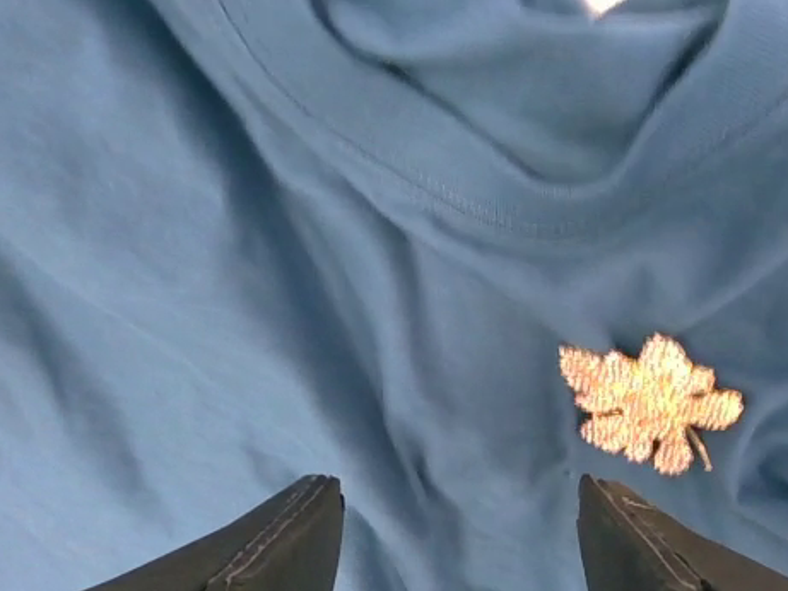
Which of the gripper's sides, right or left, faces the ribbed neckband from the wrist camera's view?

right

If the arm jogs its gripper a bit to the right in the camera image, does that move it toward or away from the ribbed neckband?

toward

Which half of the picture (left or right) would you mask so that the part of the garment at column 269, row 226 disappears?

left

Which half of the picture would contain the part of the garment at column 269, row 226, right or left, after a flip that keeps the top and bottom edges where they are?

right

